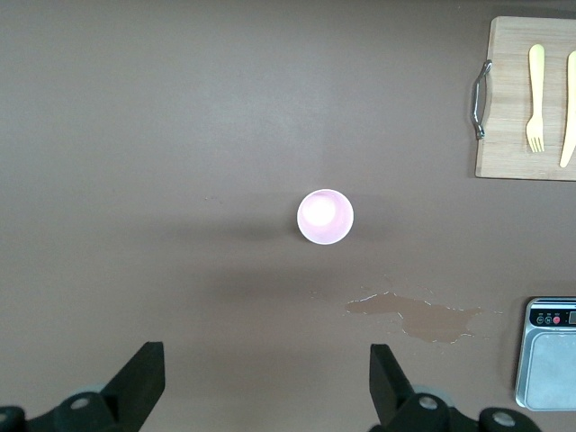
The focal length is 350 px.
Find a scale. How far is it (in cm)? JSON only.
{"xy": [546, 368], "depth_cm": 58.6}
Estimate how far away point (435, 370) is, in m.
0.610
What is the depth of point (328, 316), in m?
0.582
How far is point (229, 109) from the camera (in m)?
0.521
